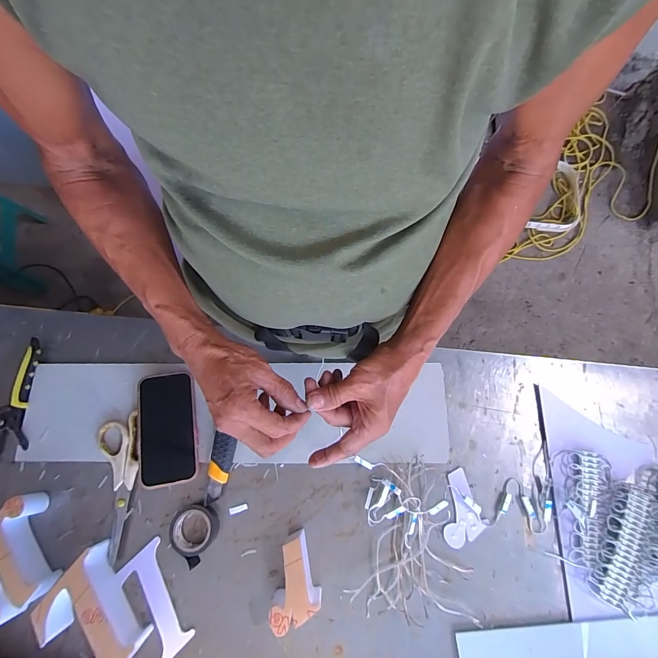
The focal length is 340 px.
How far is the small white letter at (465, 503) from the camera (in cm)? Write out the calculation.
Edge pixels: (447, 474), (476, 537)
Real size parallel to the image plane ≈ 9.3 cm
Size in the image = √((476 - 447)² + (537 - 474)²) = 69 px
Depth = focal length × real size / size in the image = 340 × 9.3 / 69 = 45.8 cm
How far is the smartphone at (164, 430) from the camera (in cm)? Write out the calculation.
Edge pixels: (163, 375), (168, 485)
Real size parallel to the image plane ≈ 15.4 cm
Size in the image = √((168 - 163)² + (485 - 375)²) = 110 px
Depth = focal length × real size / size in the image = 340 × 15.4 / 110 = 47.6 cm
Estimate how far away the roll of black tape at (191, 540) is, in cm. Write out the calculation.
Edge pixels: (210, 505), (178, 554)
Real size parallel to the image plane ≈ 7.6 cm
Size in the image = √((210 - 178)² + (554 - 505)²) = 59 px
Depth = focal length × real size / size in the image = 340 × 7.6 / 59 = 43.8 cm
